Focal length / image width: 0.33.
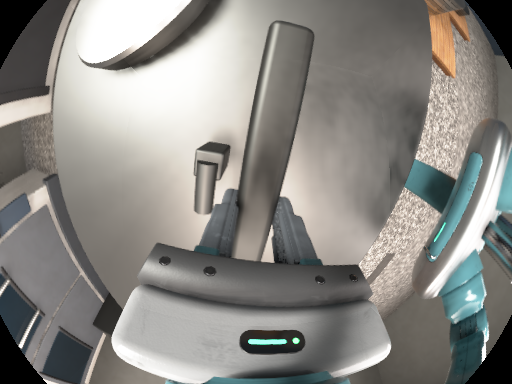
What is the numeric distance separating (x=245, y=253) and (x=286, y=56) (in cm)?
16.9

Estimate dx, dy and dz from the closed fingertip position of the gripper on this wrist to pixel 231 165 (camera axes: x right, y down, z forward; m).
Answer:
(-0.037, -0.053, 0.103)

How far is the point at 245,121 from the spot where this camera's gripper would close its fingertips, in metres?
0.136

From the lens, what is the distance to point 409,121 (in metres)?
0.213

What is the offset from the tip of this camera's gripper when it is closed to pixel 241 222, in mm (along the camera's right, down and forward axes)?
(-12, 13, -10)

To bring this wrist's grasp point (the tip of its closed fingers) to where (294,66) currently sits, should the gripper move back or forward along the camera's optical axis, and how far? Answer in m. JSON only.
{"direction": "back", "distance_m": 0.062}

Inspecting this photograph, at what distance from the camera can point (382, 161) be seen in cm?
25.0

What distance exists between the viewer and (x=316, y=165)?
25.6 centimetres

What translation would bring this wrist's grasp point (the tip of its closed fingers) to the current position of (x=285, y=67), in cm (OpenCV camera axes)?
(2.0, -9.6, -6.1)

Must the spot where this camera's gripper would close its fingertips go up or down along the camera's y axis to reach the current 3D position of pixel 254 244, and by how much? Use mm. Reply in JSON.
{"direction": "down", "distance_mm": 36}

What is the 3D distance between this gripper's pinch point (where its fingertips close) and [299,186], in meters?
0.140

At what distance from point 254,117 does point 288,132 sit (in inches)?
1.01

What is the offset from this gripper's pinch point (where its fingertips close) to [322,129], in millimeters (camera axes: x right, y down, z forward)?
(100, -107, 78)

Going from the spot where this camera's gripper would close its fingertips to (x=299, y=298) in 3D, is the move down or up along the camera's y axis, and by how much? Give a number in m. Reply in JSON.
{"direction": "down", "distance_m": 0.025}

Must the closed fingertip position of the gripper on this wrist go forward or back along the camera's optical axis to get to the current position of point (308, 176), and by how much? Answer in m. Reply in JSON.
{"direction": "forward", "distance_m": 0.111}

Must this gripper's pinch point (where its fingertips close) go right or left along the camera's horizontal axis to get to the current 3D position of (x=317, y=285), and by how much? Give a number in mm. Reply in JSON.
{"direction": "right", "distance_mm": 24}

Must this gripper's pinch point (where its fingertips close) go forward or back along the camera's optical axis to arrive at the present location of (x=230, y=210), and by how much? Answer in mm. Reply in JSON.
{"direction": "back", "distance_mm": 39}

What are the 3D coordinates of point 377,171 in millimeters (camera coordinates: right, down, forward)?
(224, -38, 259)

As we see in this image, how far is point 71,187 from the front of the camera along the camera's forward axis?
266 mm

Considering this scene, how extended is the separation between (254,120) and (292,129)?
2.7cm
